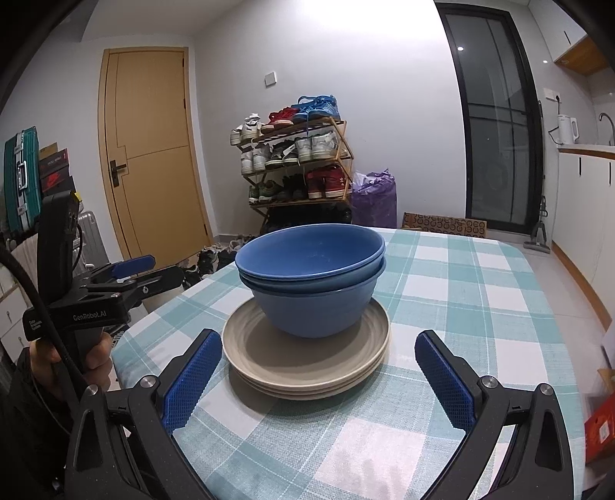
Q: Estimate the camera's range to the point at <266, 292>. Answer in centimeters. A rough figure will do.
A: That's 20 cm.
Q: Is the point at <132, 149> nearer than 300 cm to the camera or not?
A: yes
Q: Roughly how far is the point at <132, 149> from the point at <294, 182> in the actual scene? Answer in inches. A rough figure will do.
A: That's roughly 56 in.
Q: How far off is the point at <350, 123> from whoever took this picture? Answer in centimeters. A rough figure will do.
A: It's roughly 117 cm from the lens.
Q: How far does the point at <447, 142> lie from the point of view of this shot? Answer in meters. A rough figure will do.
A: Roughly 0.98 m.
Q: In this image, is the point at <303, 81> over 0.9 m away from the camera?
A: yes
